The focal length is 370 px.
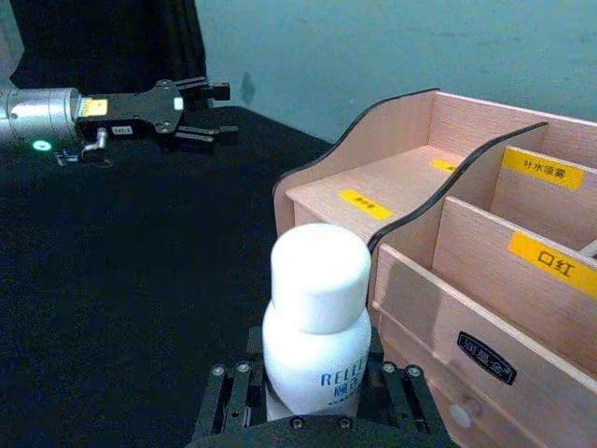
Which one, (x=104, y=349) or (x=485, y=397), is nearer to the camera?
(x=485, y=397)

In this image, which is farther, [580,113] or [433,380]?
[580,113]

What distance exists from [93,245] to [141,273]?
0.088 meters

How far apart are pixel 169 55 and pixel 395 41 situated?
64.8 centimetres

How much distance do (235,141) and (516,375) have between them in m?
0.293

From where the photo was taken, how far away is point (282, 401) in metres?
0.140

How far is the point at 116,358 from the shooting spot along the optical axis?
272 mm

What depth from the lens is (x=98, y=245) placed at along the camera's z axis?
1.318 ft

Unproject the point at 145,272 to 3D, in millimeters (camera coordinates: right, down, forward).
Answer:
(-147, 47, 358)

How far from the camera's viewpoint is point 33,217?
18.19 inches

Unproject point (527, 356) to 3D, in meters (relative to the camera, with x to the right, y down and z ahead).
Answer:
(0.100, 0.057, 0.157)

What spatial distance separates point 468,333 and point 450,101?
239 millimetres

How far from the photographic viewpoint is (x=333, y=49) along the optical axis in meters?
0.557

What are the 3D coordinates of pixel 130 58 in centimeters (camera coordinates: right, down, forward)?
(-39.6, -39.5, 86.8)

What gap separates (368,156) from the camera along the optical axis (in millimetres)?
342

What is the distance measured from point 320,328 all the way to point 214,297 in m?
0.223

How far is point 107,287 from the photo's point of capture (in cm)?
34.0

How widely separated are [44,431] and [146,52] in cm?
87.6

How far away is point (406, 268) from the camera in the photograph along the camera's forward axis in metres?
0.207

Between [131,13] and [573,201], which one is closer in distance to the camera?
[573,201]

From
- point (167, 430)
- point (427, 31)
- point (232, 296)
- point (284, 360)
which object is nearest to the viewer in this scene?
point (284, 360)

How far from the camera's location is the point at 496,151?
0.823 ft

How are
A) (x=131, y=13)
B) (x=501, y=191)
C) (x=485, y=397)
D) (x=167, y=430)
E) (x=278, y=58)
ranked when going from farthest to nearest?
1. (x=131, y=13)
2. (x=278, y=58)
3. (x=501, y=191)
4. (x=167, y=430)
5. (x=485, y=397)
